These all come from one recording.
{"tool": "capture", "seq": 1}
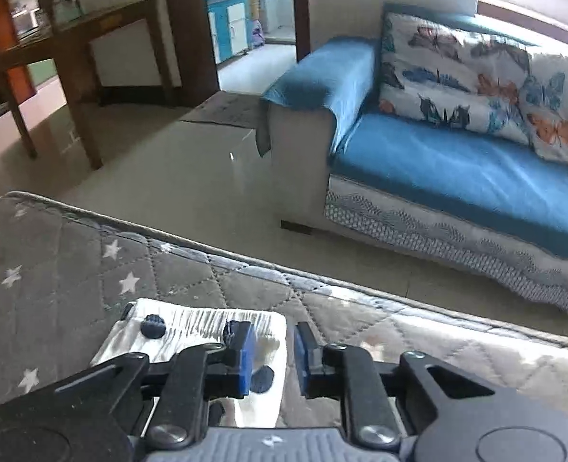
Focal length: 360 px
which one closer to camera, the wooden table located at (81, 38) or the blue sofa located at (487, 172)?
blue sofa
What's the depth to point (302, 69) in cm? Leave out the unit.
100
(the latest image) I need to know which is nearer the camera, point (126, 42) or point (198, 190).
point (198, 190)
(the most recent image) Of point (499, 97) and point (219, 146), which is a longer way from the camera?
point (219, 146)
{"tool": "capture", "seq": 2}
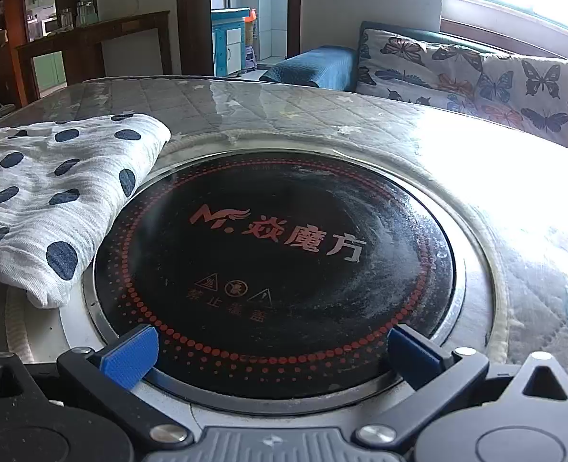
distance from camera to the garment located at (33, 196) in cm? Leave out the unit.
21
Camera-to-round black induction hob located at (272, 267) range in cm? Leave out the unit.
20
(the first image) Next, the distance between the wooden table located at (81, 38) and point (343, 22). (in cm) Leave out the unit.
128
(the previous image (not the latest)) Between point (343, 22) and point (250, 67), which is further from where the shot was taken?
point (250, 67)
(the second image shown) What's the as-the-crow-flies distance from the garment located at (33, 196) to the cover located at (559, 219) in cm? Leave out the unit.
42
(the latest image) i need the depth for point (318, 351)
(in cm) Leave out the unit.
16
